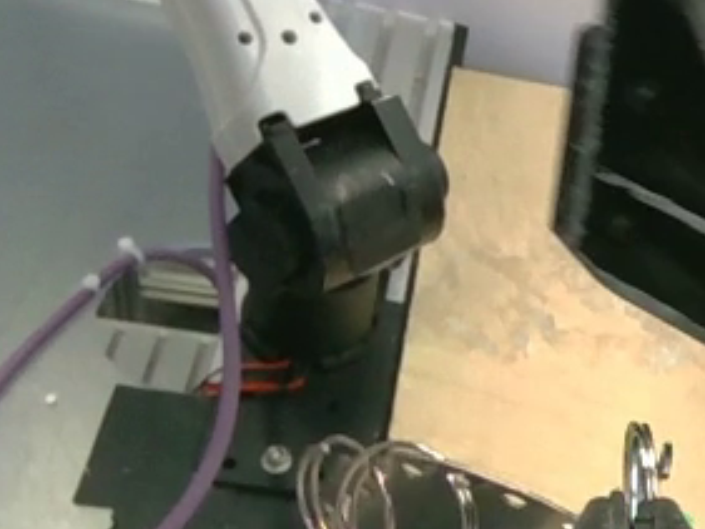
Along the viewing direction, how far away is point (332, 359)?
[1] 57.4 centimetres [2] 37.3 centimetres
[1]

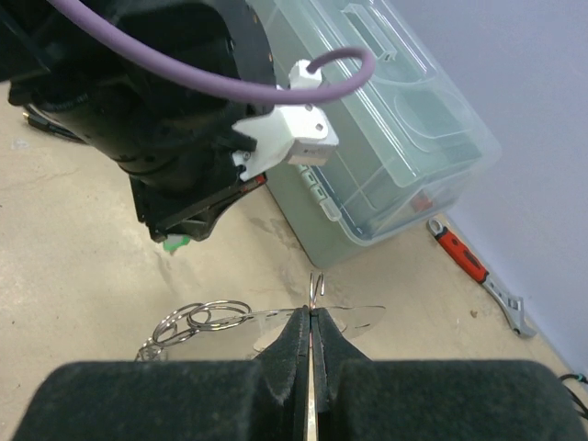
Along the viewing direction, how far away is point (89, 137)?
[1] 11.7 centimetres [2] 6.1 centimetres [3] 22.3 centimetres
[3]

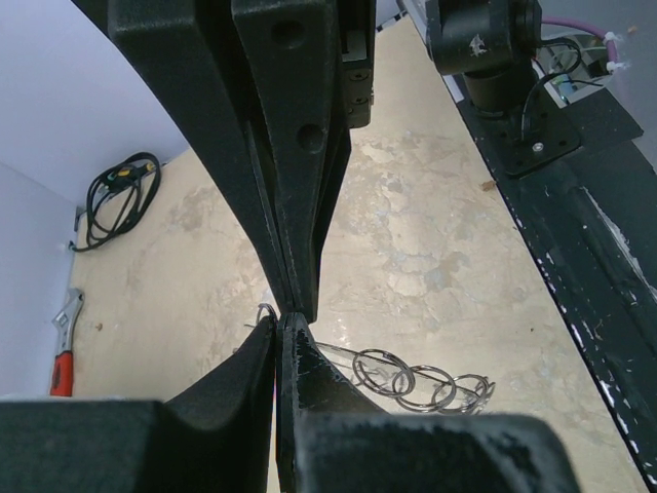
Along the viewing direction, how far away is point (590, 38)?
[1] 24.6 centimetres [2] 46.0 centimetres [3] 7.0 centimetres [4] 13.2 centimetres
[2]

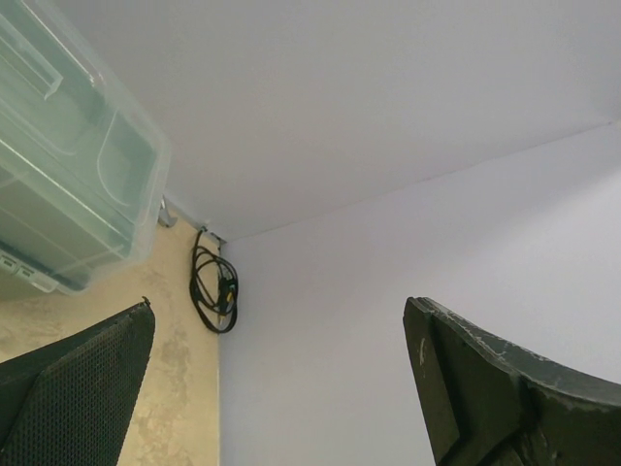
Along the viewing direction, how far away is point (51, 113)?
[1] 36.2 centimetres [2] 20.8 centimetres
[1]

